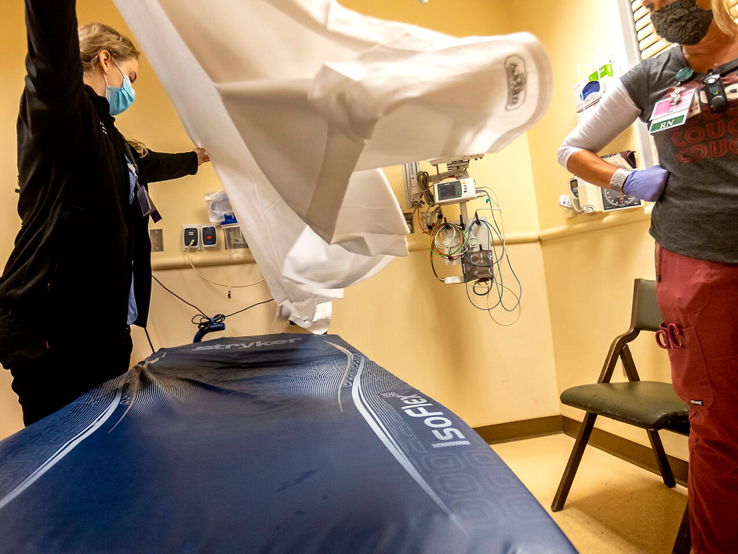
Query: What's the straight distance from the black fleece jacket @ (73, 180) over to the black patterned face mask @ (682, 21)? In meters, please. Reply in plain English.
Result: They're about 1.46 metres apart.
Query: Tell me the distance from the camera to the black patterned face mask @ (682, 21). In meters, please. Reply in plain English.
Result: I'd say 1.35 metres.
